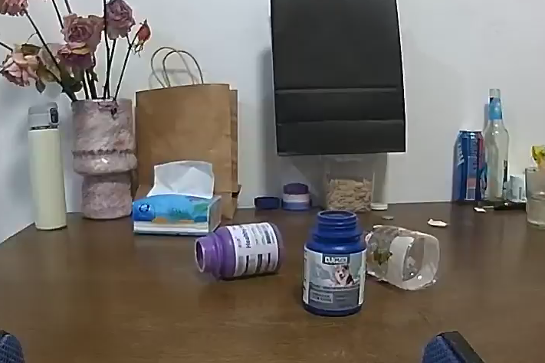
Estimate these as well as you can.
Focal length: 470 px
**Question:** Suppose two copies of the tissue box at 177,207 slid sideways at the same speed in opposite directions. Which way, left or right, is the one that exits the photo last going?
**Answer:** Right

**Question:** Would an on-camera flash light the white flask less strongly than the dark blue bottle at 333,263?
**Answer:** Yes

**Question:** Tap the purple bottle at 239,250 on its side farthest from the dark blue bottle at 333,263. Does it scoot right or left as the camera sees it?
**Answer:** Right

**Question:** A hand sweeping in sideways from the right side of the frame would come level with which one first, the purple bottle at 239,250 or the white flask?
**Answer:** The purple bottle

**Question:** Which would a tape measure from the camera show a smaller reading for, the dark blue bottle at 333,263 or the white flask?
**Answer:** The dark blue bottle

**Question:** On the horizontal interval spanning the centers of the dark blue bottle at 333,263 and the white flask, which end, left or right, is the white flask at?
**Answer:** Left

